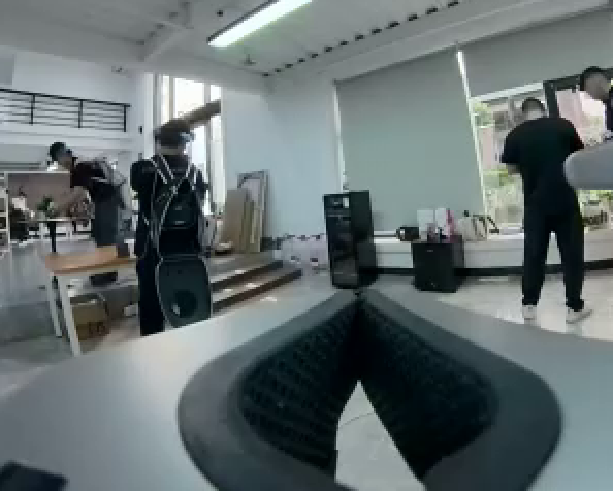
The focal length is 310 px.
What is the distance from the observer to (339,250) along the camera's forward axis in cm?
364.4

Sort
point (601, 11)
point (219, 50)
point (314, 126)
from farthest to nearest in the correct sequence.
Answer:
1. point (314, 126)
2. point (219, 50)
3. point (601, 11)

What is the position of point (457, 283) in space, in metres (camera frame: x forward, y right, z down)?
(3.100, 1.526, 0.463)

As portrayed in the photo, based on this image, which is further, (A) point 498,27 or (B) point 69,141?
(B) point 69,141

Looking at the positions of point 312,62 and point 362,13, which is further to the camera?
point 312,62

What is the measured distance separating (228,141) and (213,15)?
297.0 cm

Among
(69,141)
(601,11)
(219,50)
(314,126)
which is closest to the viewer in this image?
(601,11)

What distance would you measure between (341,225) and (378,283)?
2.746 ft

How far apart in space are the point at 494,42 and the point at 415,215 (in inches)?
90.82

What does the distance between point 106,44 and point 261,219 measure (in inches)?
126.45

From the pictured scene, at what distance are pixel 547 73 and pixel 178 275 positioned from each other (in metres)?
3.844

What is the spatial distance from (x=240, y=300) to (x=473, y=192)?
288.8 centimetres

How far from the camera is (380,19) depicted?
109.17 inches

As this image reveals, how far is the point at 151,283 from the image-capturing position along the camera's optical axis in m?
2.003

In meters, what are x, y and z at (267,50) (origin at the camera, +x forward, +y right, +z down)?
(3.517, -0.595, -2.472)

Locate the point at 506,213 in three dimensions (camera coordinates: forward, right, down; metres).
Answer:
(3.057, 2.201, -0.238)

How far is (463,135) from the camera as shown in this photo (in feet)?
10.131

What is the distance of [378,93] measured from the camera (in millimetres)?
3603

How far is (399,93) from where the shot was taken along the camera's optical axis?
135.15 inches

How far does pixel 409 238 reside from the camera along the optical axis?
12.229 feet

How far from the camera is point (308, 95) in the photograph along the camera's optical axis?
13.625ft

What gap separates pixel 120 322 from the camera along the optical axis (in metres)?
3.176

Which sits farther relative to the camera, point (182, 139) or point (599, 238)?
point (599, 238)
